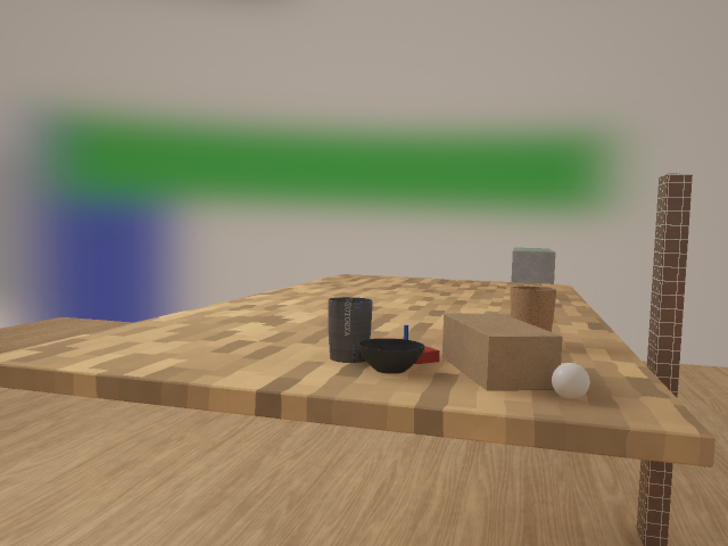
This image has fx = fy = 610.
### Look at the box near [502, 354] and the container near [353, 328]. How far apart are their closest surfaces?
10.6 cm.

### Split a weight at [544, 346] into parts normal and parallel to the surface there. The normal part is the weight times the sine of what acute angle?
0°.

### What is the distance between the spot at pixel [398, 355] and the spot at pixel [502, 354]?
12.5 cm.

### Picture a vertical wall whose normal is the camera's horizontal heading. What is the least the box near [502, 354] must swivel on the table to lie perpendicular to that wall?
9°.

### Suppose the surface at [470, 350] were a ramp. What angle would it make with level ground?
90°.

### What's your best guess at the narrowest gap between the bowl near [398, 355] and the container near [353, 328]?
1.0 cm.

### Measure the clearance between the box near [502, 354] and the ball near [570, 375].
1.6 cm.

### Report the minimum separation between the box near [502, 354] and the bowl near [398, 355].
4.8 cm.

